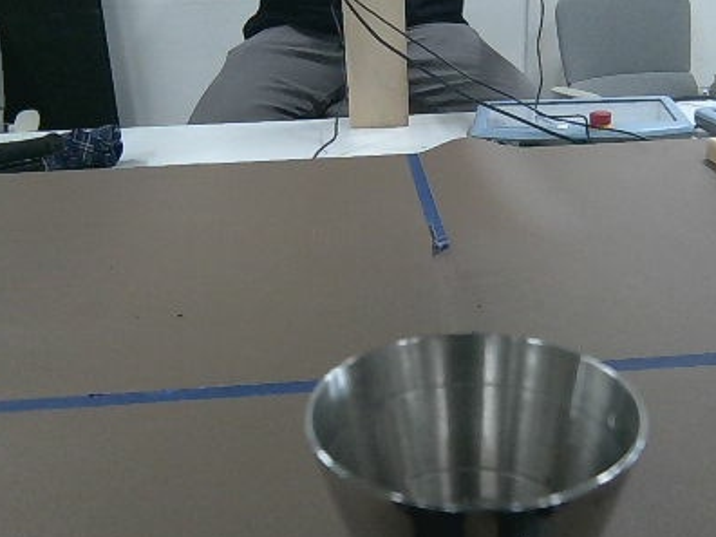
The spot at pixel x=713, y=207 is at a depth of 22 inches.
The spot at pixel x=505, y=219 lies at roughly 22 inches from the camera.
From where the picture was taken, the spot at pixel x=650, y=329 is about 16 inches away.
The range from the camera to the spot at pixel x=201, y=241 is 22 inches.
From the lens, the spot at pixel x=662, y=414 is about 13 inches away.
